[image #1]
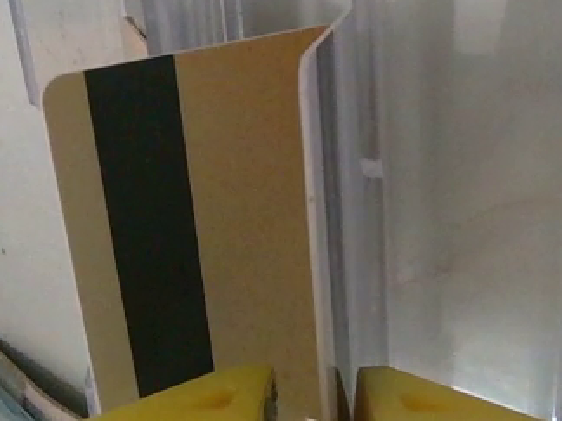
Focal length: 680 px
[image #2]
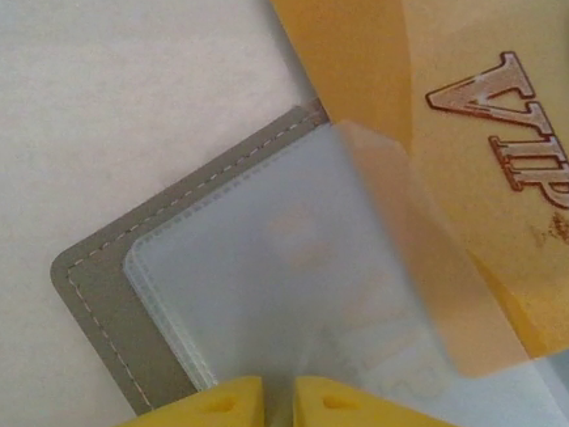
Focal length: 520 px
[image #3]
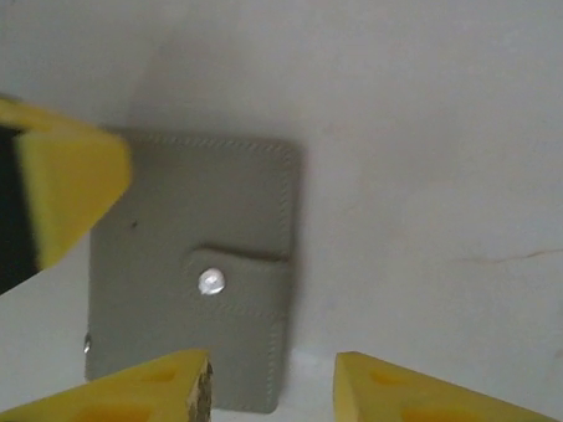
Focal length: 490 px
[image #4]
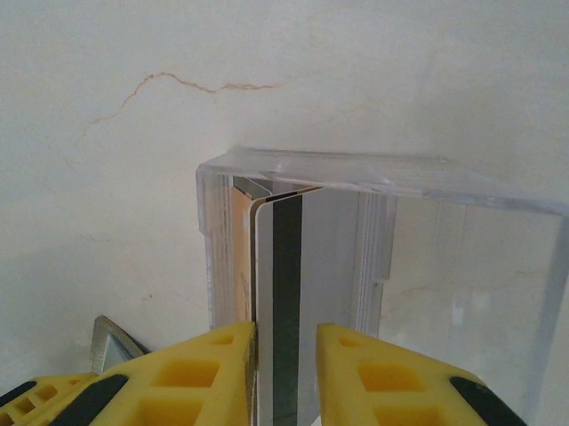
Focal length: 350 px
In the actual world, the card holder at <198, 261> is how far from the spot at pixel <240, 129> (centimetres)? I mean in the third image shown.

5.4

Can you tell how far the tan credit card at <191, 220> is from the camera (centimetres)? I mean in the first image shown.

10.2

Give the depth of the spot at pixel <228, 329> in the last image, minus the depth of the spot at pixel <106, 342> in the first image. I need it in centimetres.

-2.5

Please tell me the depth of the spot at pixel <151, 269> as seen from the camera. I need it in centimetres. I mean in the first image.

10.4

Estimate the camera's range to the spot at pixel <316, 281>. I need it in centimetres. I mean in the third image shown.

18.3

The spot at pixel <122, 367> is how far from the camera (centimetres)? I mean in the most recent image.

6.7

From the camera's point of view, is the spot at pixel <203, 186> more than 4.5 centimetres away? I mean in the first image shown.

yes

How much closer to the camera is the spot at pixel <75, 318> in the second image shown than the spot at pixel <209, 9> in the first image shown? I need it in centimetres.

4.2

